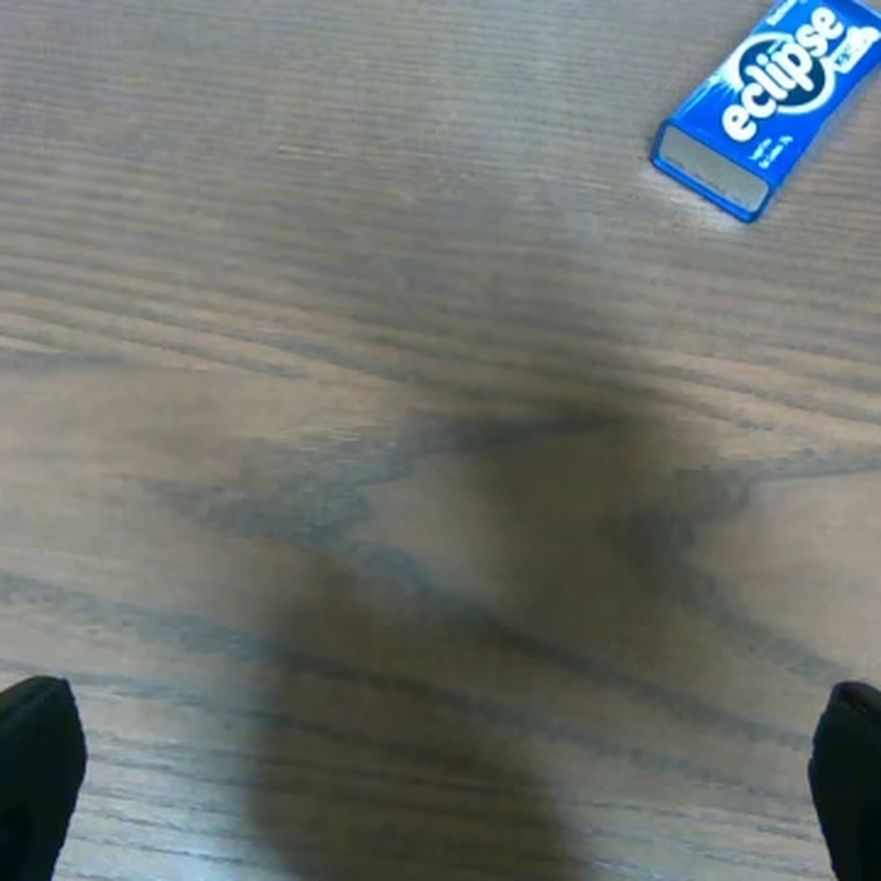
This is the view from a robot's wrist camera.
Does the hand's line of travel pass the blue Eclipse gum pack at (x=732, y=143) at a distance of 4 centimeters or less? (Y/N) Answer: N
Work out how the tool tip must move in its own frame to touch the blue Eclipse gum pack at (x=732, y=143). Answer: right: 8.3 centimeters, up: 5.0 centimeters, forward: 17.0 centimeters
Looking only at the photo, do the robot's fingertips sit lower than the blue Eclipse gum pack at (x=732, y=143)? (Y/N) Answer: Y
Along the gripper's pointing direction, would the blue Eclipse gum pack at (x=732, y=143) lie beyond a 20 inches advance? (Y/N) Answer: N
